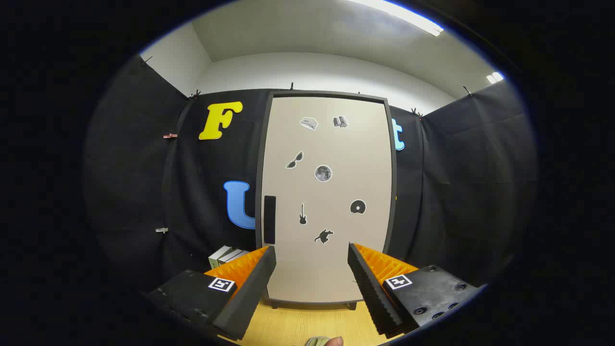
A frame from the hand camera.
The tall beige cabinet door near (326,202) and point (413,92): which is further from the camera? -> Farther: point (413,92)
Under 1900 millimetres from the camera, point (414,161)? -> yes
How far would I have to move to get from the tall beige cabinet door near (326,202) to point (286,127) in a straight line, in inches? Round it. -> Close to 10 inches.
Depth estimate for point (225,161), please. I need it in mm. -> Maybe 965 millimetres.
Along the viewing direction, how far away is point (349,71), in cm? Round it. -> It's about 120 centimetres away.
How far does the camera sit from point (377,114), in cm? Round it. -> Roughly 40 centimetres.
